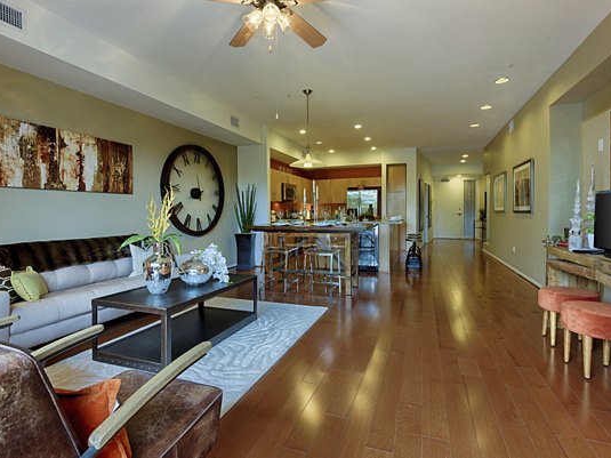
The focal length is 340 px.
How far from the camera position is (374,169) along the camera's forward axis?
10.5m

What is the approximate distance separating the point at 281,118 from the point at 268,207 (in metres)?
1.77

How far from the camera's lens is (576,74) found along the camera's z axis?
3775 mm

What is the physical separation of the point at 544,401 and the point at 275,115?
5.55 metres

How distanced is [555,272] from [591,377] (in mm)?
1371

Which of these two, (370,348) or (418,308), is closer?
(370,348)

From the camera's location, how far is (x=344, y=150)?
957cm

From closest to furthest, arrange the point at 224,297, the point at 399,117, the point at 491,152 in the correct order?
1. the point at 224,297
2. the point at 399,117
3. the point at 491,152

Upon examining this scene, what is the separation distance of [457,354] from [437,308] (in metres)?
1.32

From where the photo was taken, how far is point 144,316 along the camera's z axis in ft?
12.3

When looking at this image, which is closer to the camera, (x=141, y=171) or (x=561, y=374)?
(x=561, y=374)

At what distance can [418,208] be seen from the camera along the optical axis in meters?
9.84

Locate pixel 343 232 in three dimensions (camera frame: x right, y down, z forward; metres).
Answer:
(0.49, 0.05, 4.54)

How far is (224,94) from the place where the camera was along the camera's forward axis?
5107 mm

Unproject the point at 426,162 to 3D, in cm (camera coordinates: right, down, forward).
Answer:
(413, -226, 1180)

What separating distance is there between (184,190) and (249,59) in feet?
8.86

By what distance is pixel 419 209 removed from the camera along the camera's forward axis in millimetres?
10119

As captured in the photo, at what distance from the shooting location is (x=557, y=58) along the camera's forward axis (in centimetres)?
402

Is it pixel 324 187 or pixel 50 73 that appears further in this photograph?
pixel 324 187

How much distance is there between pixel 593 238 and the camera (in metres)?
3.11

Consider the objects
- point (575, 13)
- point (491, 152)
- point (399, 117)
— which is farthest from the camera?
point (491, 152)

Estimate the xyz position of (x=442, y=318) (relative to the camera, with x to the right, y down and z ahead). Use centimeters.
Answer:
(146, 95, 368)

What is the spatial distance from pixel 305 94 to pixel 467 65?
216 cm
